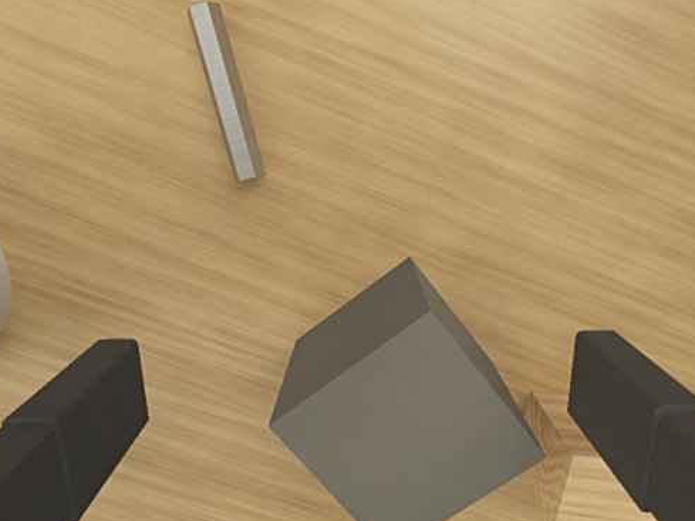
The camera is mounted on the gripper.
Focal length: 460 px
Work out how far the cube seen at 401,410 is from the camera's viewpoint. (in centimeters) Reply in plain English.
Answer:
Its depth is about 10.0 cm.
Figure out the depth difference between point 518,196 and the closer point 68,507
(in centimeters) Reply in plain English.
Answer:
Estimated 5.4 cm.
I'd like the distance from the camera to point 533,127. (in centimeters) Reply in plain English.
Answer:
It's about 12.4 cm away.
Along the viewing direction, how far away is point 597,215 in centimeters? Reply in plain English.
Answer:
About 13.0 cm from the camera.
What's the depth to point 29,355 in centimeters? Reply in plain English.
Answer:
It's roughly 14.8 cm from the lens.
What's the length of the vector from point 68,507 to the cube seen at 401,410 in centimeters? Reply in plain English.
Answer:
Roughly 6.1 cm.
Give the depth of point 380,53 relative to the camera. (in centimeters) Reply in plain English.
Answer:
I'd estimate 12.1 cm.
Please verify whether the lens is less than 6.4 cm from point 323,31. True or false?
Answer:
False
